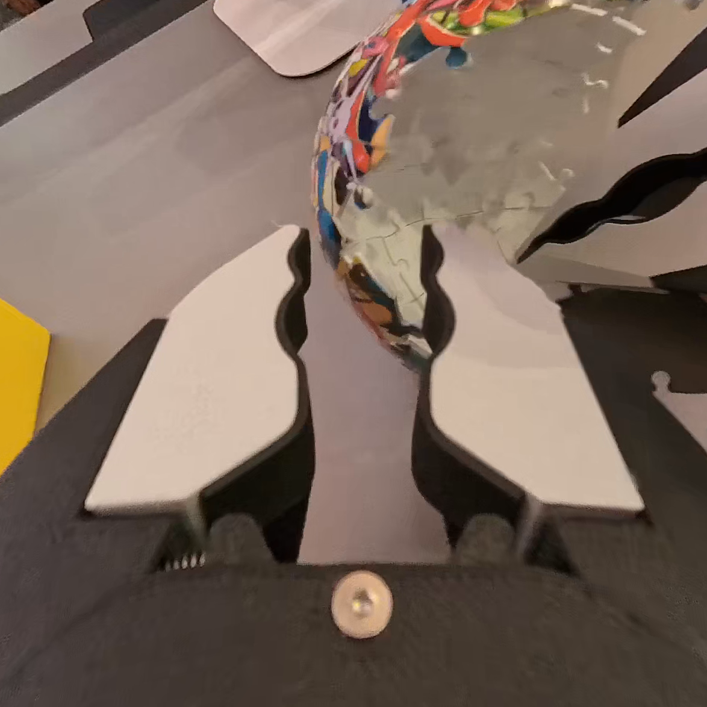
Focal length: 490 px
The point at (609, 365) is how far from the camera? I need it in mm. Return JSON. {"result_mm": 82}
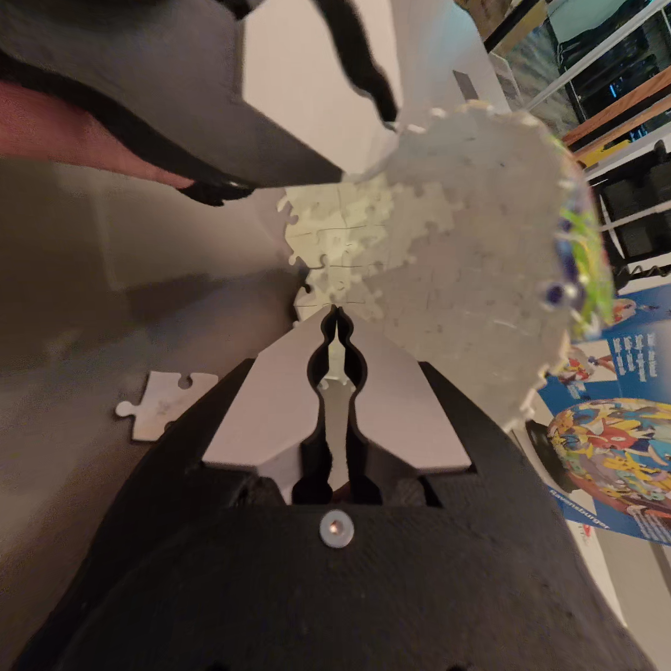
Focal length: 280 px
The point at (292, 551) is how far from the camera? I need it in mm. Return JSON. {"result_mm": 47}
